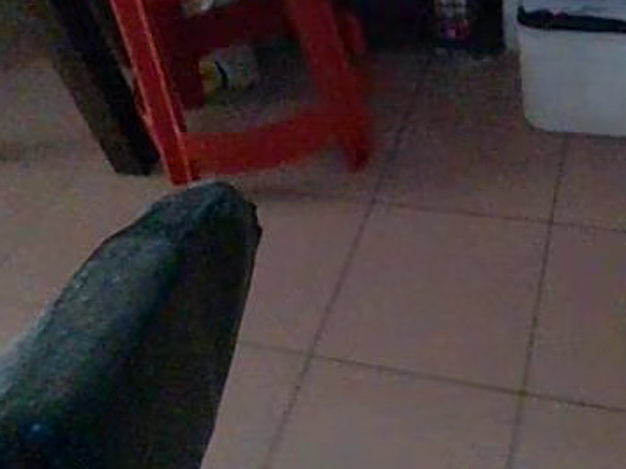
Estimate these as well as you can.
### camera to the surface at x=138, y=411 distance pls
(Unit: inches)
It's about 2.7 in away.

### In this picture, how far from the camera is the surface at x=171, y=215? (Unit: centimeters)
Roughly 8.3 cm from the viewpoint.

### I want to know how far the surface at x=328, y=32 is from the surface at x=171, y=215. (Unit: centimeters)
The distance is about 95.3 cm.

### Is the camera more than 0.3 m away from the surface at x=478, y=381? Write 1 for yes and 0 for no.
1

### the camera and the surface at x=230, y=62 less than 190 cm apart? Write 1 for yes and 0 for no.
1

